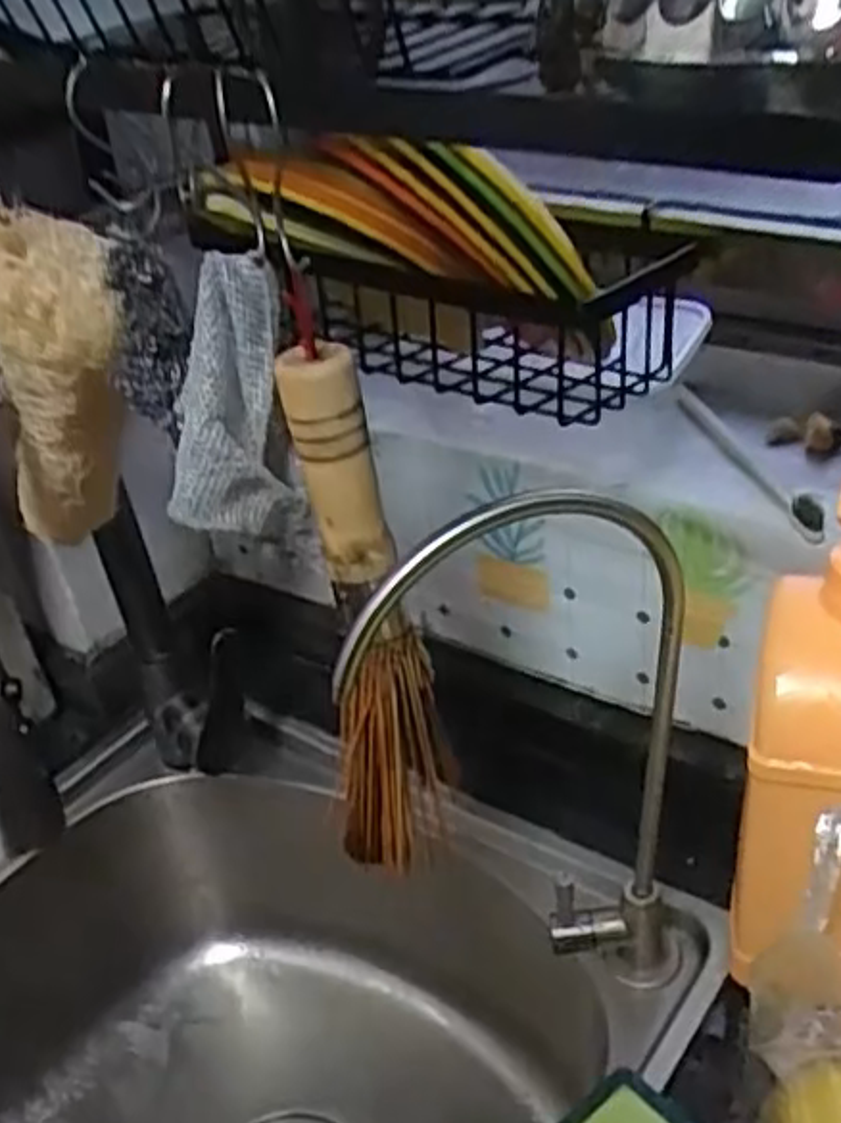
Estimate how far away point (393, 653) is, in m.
0.439
